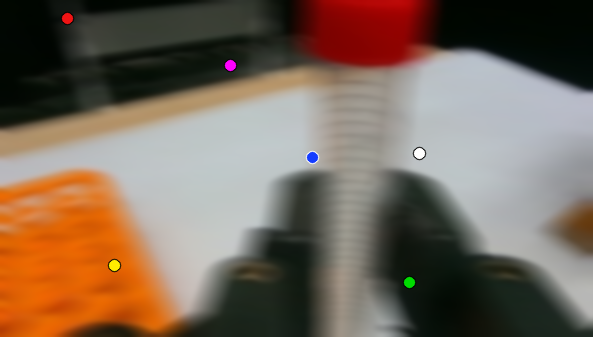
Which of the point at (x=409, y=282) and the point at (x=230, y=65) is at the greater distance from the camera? the point at (x=230, y=65)
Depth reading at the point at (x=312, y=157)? 39.1 cm
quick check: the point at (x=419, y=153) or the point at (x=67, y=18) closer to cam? the point at (x=419, y=153)
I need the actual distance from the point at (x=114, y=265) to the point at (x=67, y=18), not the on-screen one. 155.0 cm
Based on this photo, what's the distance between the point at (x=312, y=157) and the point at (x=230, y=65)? 194.4 cm
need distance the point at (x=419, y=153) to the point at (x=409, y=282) 34.2 cm
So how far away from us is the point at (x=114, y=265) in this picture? 21.5 cm
